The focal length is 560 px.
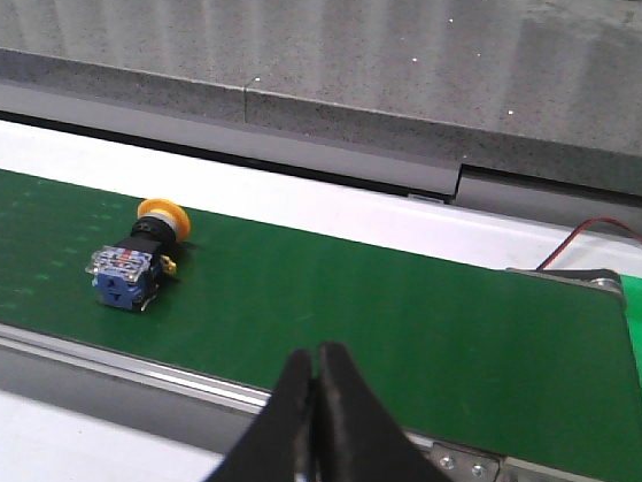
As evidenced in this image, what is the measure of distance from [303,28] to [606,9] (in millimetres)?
516

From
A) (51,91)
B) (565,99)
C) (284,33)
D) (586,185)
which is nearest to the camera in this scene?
(586,185)

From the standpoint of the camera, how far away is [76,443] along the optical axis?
35.5 centimetres

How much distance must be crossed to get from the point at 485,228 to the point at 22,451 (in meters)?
0.434

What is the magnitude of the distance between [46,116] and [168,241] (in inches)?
15.34

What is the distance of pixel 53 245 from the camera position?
1.312 feet

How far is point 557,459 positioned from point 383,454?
0.252 metres

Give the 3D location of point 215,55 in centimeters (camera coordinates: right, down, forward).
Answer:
(-12.1, -21.2, 64.9)

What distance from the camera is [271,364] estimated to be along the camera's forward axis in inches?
12.81

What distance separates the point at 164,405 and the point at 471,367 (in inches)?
7.21

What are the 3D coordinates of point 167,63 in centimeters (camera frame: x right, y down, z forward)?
(-16.9, -19.5, 62.1)

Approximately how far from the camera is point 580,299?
38.5 cm

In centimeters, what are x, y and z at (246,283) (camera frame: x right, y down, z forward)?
(-5.0, 2.9, 37.9)

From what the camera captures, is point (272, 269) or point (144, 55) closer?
point (272, 269)

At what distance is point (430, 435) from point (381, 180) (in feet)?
1.163

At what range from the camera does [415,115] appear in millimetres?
549

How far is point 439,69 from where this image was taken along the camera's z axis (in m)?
0.655

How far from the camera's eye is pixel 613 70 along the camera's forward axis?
683 millimetres

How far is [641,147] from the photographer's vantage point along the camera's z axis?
51.9 centimetres

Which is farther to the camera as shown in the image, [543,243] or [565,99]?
[565,99]

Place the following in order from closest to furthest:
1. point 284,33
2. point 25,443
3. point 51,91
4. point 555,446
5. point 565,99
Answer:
1. point 555,446
2. point 25,443
3. point 565,99
4. point 51,91
5. point 284,33

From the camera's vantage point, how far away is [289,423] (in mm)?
83

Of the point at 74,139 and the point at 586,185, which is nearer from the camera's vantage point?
the point at 586,185
